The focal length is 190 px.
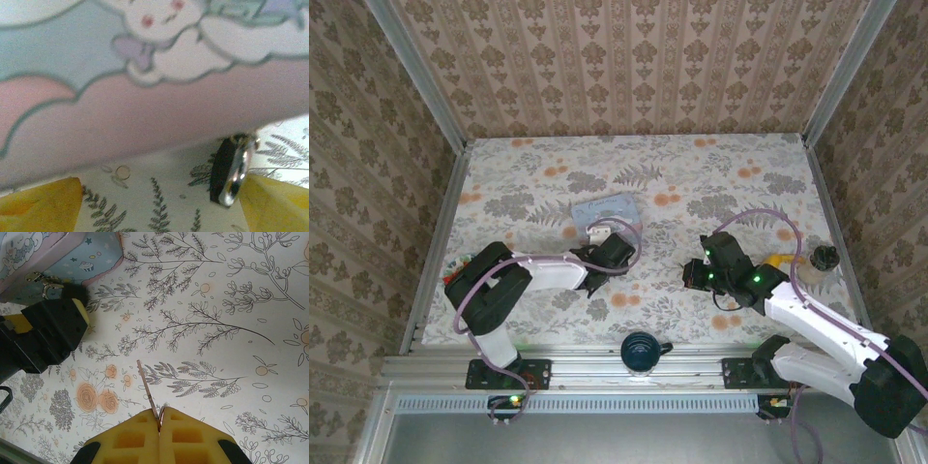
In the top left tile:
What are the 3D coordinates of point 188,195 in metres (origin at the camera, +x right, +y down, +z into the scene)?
(0.017, 0.041, 0.098)

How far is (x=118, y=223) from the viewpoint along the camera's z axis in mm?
94

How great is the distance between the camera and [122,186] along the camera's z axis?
0.098 m

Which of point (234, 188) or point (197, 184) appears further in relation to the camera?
point (197, 184)

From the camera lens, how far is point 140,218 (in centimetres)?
9.5

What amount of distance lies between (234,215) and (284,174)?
0.118 feet

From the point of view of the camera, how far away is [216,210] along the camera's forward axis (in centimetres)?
9.7

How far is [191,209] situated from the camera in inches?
3.81

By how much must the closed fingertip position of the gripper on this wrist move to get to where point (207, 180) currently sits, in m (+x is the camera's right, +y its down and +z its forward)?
(0.025, 0.000, 0.006)

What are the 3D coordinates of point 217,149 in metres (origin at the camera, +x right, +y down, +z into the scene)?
(0.033, 0.018, 0.103)

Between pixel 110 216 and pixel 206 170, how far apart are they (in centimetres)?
5.5

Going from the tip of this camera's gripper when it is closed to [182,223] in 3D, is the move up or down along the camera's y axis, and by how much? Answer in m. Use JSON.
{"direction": "down", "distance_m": 0.020}

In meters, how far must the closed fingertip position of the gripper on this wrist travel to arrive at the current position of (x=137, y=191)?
0.013

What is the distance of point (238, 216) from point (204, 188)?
0.074 ft

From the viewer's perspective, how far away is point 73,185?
0.086 meters

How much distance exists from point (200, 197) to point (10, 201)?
84mm

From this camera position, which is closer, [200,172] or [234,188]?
[234,188]

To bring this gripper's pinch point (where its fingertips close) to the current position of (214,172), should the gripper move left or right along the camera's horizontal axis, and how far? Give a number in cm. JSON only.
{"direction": "right", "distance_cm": 2.7}

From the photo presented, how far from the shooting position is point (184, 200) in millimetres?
97

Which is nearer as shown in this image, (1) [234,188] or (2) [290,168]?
(1) [234,188]

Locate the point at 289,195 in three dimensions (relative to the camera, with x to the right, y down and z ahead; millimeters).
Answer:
(50, 30, 70)

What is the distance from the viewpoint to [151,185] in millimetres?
99

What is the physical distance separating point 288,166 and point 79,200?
113 millimetres

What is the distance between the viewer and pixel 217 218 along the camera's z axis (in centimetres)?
9.6

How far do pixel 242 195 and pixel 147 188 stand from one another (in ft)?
0.155
